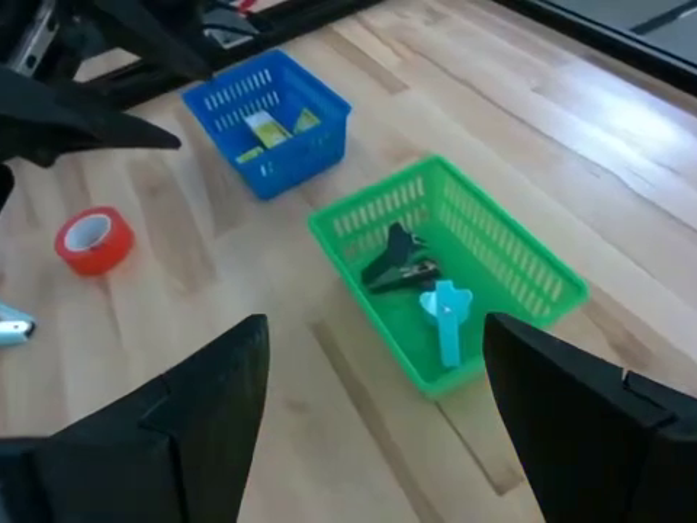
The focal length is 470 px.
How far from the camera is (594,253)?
34.6cm

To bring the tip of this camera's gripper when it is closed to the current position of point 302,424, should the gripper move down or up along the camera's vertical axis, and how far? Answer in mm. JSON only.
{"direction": "down", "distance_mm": 85}

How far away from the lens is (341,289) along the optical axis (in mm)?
361

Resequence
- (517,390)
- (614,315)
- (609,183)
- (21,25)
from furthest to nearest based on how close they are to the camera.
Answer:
(609,183), (614,315), (21,25), (517,390)

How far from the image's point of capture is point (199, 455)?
2.57 inches

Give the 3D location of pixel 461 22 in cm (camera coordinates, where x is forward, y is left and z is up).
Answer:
(58.0, -13.9, 29.4)

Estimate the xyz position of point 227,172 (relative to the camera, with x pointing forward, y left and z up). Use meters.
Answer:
(0.470, 0.121, 0.089)

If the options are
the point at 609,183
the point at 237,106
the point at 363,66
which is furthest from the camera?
the point at 363,66

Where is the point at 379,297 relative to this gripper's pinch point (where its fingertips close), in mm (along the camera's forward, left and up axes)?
(238, -13, -8)

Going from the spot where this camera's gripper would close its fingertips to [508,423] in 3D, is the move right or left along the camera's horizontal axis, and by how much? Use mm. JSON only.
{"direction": "right", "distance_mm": 23}

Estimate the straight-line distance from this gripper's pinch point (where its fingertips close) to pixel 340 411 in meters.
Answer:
0.208

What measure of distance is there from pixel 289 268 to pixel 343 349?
8.9cm

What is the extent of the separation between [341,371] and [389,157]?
0.715 feet

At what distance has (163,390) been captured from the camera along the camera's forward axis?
70 mm

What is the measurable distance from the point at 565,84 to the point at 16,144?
46.8cm

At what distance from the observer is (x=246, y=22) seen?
0.611 meters

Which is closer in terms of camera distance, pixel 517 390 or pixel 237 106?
pixel 517 390

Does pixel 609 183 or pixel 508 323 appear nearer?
pixel 508 323

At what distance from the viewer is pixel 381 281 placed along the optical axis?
340 mm

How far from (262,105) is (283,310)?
0.862 ft

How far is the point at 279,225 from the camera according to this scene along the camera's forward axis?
1.357ft

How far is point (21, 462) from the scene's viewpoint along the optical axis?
0.034 metres

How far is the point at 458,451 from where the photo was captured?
0.277 m

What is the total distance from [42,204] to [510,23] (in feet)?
1.843

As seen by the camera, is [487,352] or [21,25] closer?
[487,352]

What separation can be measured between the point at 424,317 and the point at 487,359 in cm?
21.9

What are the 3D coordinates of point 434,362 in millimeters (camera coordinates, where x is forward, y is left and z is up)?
(310, -56, -66)
